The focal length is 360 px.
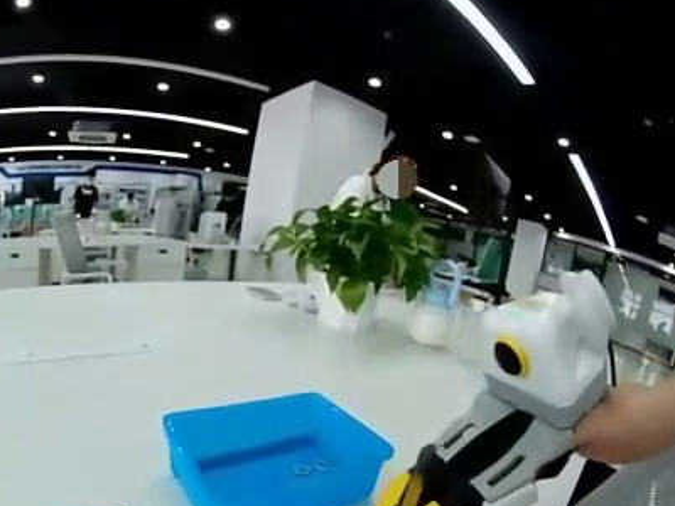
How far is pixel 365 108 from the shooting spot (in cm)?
347.9

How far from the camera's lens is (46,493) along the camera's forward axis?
6.35 inches

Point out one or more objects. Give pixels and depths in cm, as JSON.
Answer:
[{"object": "container", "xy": [272, 466], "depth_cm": 28.1}]

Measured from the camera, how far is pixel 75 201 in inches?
164.29

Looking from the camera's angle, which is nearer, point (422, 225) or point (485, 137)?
point (422, 225)

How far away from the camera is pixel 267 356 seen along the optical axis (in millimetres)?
569

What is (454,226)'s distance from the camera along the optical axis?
4819mm

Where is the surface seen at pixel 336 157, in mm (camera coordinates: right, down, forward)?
(6, -923, 3337)

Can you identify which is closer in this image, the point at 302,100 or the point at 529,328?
the point at 529,328

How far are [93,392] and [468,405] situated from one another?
551mm

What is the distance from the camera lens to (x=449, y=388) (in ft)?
1.861

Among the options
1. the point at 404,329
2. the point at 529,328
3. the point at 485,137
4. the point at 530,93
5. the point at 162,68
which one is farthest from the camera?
the point at 485,137

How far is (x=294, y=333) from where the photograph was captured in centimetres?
73.5

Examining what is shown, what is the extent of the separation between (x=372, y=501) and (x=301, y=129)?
3.254 meters

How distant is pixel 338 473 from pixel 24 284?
2683 mm

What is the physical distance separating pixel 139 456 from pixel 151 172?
5.417m

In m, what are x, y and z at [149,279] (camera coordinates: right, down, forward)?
(-1.431, 0.140, 2.457)

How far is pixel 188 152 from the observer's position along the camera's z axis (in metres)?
4.937
